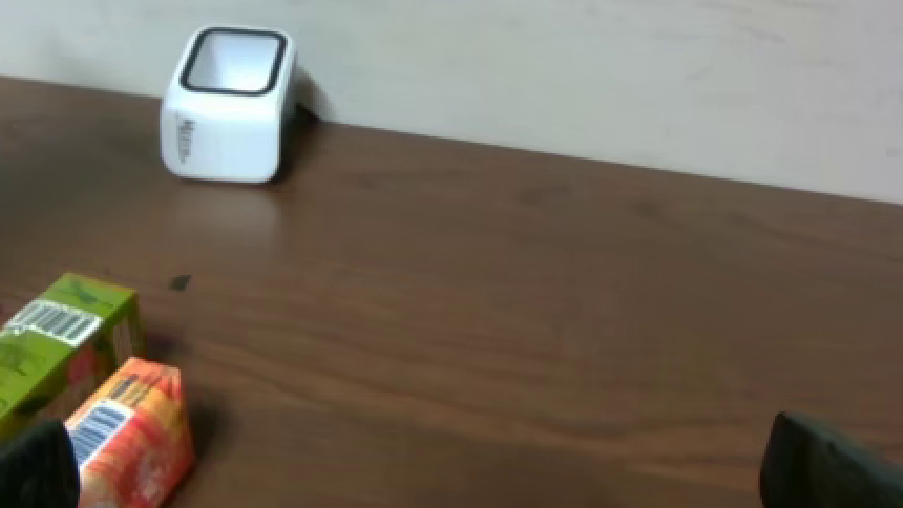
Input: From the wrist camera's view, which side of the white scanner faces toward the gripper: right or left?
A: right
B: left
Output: A
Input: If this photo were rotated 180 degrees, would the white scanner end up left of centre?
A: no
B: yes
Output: A
